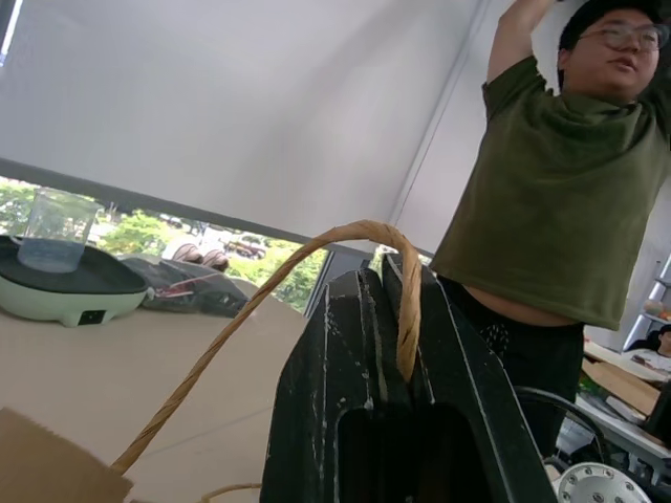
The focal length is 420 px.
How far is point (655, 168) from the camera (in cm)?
84.4
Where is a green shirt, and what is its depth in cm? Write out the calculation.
Pixel: (546, 231)
Opposite edges: (525, 302), (585, 96)
Size in pixels = √((585 - 525)² + (302 - 96)²) = 215 px
True size ≈ 44.9 cm
Distance from the camera = focal length × true size / size in pixels = 420 × 44.9 / 215 = 87.7 cm
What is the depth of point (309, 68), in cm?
100.7
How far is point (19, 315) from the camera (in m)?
0.438
